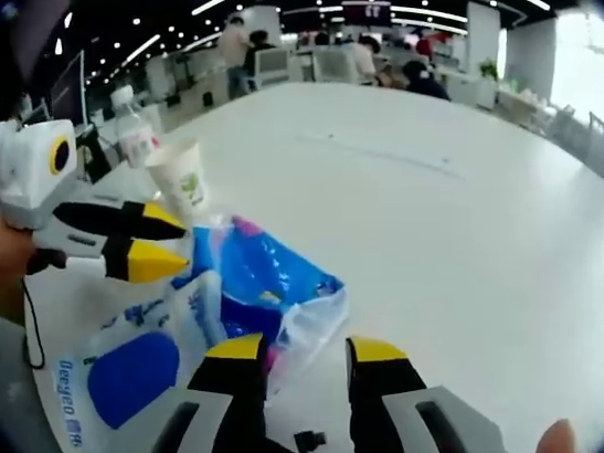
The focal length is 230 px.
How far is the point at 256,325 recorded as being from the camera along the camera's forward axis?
0.125 m

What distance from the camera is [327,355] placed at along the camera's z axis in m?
0.137

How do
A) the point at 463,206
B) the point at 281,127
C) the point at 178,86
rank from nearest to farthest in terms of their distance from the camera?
the point at 463,206, the point at 281,127, the point at 178,86

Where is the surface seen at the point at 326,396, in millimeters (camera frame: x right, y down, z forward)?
(15, 104, 116)

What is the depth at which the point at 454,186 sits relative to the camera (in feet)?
0.849

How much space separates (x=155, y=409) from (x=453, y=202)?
1.004ft

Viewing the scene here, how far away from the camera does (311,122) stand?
0.460 metres

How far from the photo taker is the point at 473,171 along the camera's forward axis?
283 millimetres

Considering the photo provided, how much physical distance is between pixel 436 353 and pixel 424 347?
11 millimetres

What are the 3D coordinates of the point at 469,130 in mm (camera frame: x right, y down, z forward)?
(396, -231, 417)

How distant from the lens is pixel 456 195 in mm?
245

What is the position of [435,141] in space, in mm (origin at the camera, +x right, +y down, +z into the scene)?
(245, -158, 362)

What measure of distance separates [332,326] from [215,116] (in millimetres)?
687

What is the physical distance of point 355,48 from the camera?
5.736ft

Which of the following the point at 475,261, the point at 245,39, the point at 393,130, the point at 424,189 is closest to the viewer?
the point at 475,261

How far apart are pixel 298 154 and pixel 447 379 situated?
13.18 inches

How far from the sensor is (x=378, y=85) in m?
2.011

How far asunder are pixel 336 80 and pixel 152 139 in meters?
2.432

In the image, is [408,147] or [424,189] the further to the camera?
[408,147]

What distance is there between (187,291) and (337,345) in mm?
115

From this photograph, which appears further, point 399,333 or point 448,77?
point 448,77

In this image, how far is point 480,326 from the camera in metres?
0.129
